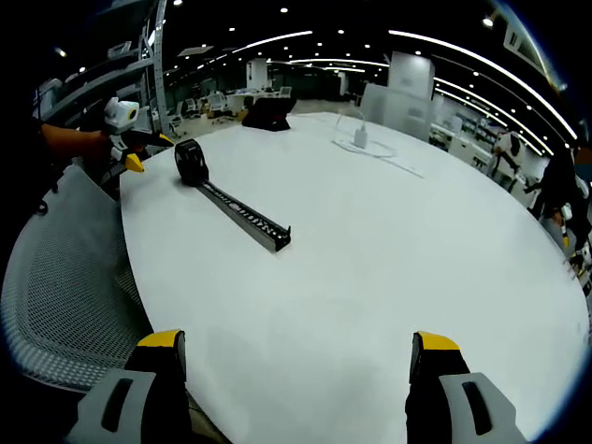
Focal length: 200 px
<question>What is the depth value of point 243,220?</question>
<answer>Approx. 10.3 in</answer>
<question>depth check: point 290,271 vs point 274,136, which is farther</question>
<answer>Point 274,136</answer>
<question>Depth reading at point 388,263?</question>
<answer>Approx. 8.5 in</answer>
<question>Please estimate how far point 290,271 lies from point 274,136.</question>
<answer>Approx. 18.1 in</answer>
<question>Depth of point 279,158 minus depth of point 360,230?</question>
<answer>Approx. 6.4 in</answer>
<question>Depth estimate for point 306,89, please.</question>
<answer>Approx. 181.5 in</answer>
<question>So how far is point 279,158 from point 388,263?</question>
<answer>Approx. 12.4 in</answer>
